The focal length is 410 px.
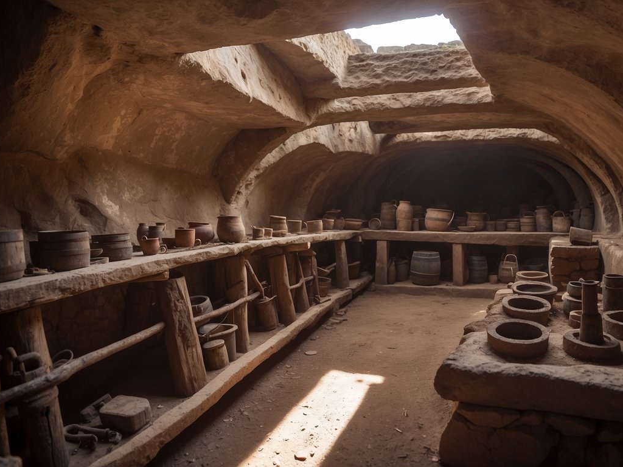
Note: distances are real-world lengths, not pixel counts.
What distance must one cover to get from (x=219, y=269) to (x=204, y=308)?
0.89 m

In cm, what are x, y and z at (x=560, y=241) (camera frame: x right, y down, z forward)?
(387, 12, 605)

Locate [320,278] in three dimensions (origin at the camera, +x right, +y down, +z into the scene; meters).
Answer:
(0.16, 0.76, 6.94)

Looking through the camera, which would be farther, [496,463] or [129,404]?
[129,404]

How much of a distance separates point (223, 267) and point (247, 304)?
0.58 metres

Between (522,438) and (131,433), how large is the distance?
2414 millimetres

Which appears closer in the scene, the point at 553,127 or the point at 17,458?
the point at 17,458

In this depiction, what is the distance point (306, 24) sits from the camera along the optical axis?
2.59 meters

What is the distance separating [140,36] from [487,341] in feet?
10.1

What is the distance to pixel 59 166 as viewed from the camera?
3.55 metres

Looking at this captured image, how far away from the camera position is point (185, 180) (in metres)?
5.04

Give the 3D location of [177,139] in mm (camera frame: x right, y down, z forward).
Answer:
(-1435, -1020, 4598)

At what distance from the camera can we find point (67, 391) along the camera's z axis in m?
3.27

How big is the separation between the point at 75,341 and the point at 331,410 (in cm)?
217

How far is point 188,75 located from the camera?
3.34 meters

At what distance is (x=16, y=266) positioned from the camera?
243 centimetres

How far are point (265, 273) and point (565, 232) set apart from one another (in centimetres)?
574

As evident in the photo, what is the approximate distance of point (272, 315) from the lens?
5.04 m

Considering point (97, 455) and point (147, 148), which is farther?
point (147, 148)

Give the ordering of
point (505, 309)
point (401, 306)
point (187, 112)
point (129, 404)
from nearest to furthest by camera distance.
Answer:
point (129, 404), point (505, 309), point (187, 112), point (401, 306)

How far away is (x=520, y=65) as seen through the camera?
316cm

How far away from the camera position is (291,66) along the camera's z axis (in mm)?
4646

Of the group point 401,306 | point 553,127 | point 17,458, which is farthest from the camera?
point 401,306
